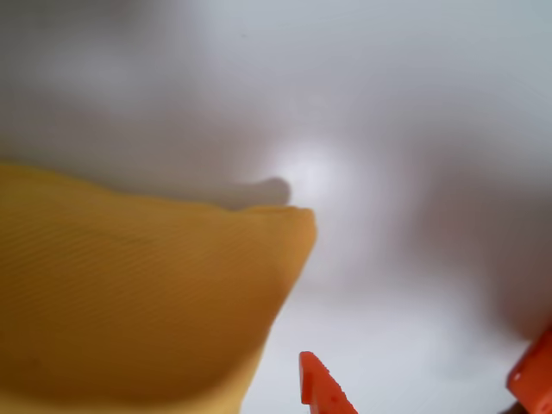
<question>The spot at pixel x=465, y=76 is less than 50 millimetres from camera, true?</question>
<answer>No.</answer>
<question>Which is closer: the spot at pixel x=483, y=157, the spot at pixel x=492, y=326?</question>
<answer>Pretty sure it's the spot at pixel x=483, y=157.</answer>
<question>what is distance of the spot at pixel x=466, y=163 to the camera</question>
<answer>Depth: 105 millimetres.</answer>
<question>What's the range from the camera to the spot at pixel x=455, y=108?</question>
<answer>Approximately 96 millimetres.</answer>
<question>Identify the one closer to the camera: the spot at pixel x=492, y=68 or the spot at pixel x=486, y=282.</question>
<answer>The nearer one is the spot at pixel x=492, y=68.</answer>
